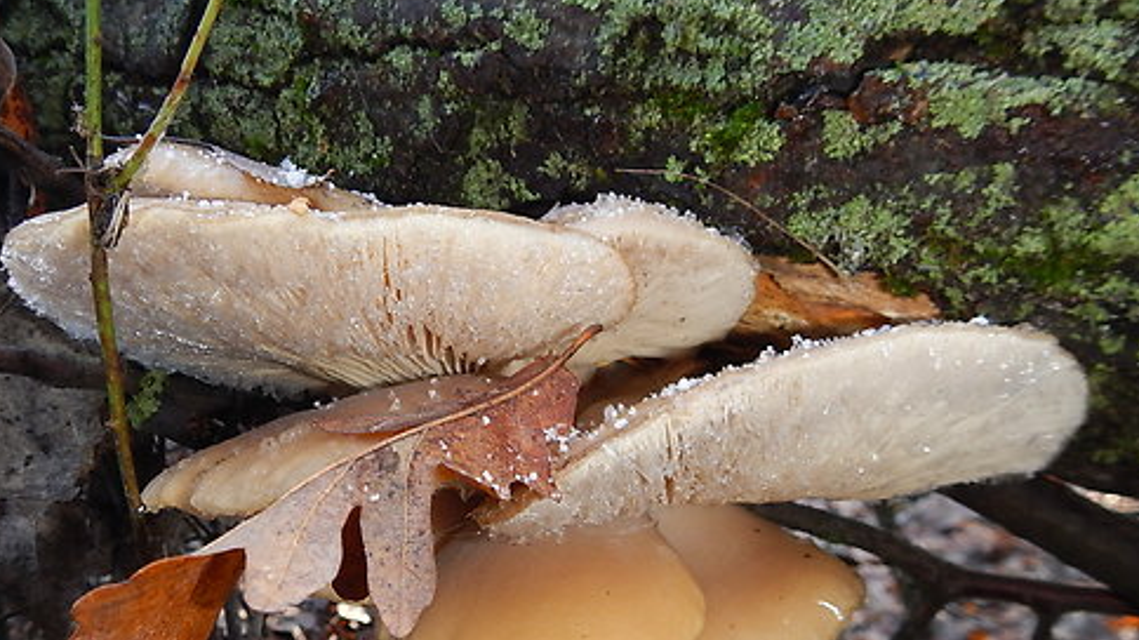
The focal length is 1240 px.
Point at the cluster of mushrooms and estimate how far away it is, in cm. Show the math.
Position in the image: (617, 464)
Edge pixels: (5, 257), (1041, 464)
Size in the image = √((1041 - 5)² + (464 - 257)²) = 1056 px
Real size ≈ 18.1 cm
Depth = focal length · real size / size in the image = 1240 · 18.1 / 1056 = 21.3 cm
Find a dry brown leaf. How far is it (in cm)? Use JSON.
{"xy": [316, 528], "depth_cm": 19.7}
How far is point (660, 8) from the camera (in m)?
0.209
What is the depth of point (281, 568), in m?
0.189
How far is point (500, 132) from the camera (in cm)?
23.1
